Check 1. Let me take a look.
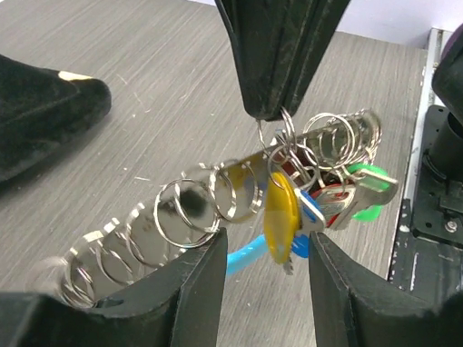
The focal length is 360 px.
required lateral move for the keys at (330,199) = right
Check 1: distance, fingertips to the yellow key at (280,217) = 1.6 cm
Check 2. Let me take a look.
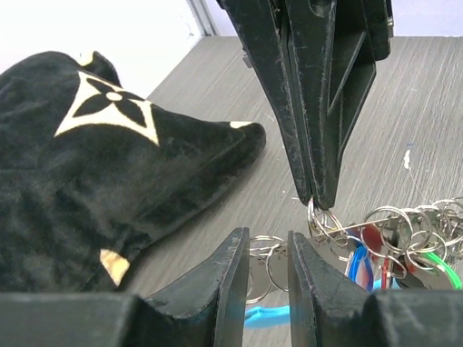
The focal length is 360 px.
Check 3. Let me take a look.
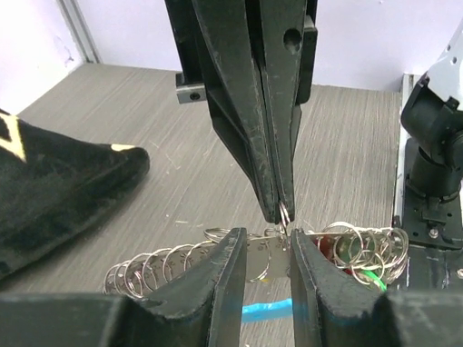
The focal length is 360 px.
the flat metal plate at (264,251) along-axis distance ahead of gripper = 0.6 cm
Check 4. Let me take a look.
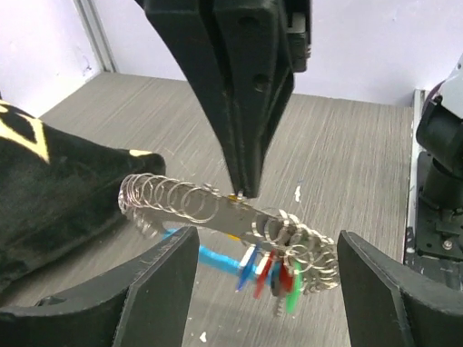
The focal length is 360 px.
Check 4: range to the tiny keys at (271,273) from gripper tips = 9.4 cm
